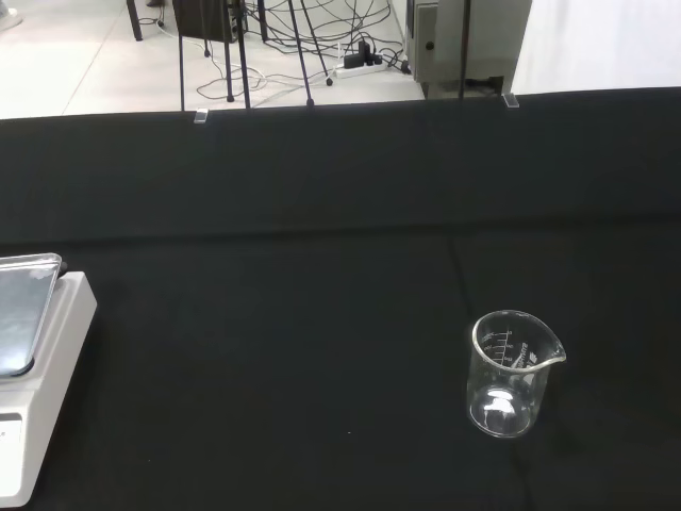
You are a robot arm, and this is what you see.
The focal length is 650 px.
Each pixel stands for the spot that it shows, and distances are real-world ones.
Q: distance between pixel column 34, row 211 and pixel column 86, row 220? No need to be exact.
Answer: 0.08 meters
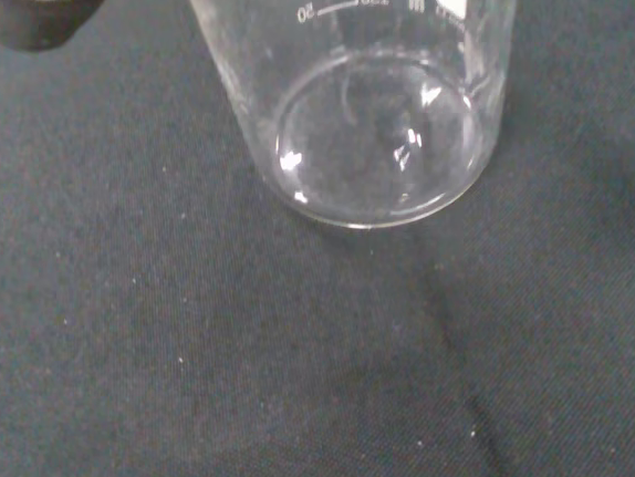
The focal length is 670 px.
Q: distance between pixel column 153, row 23 and pixel column 225, row 361? No need to be exact.
Answer: 0.12 meters
